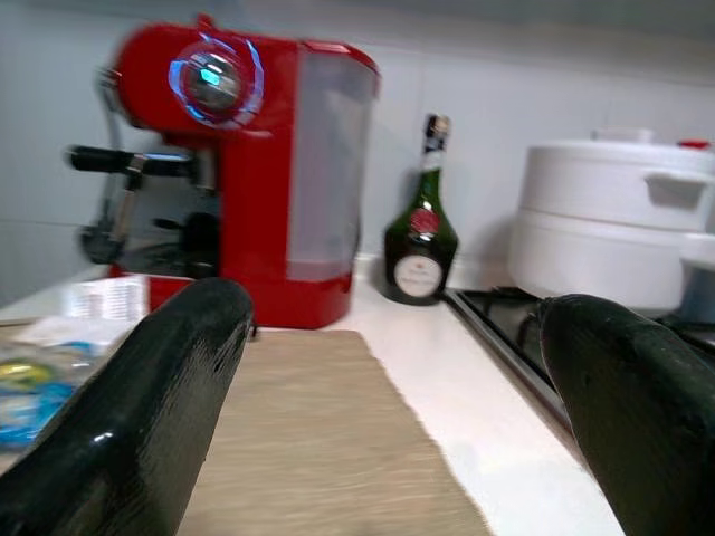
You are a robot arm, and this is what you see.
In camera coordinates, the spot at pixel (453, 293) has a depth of 63.0 cm.
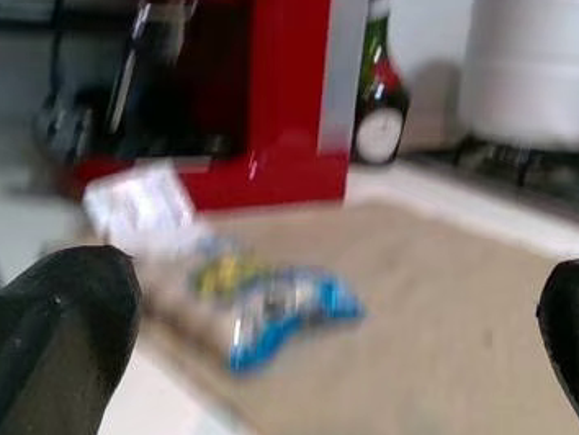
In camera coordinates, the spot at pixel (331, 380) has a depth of 32.5 cm.
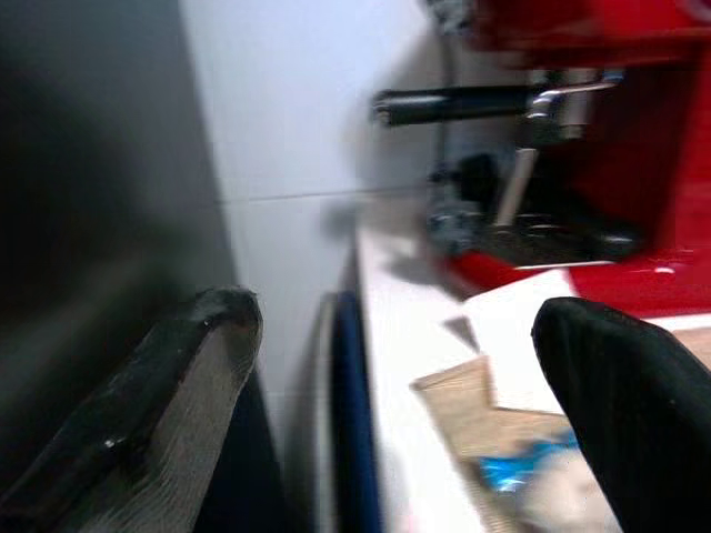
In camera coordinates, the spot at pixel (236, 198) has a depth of 55.4 cm.
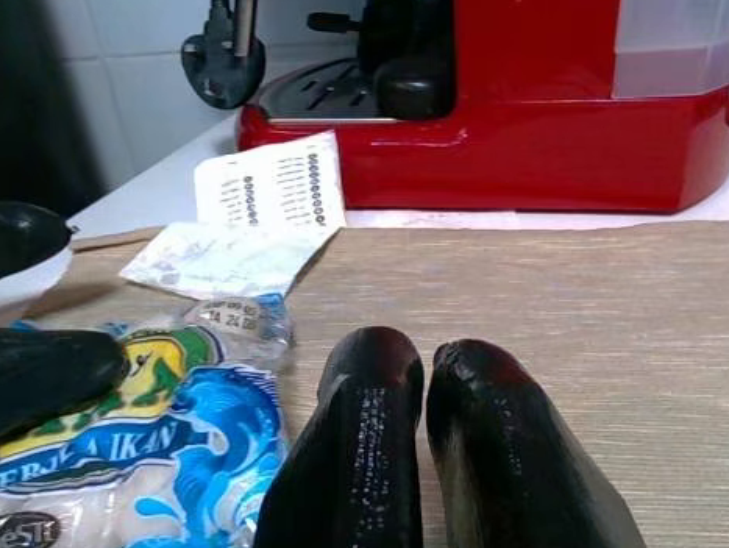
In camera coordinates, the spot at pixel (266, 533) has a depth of 6.3 cm.
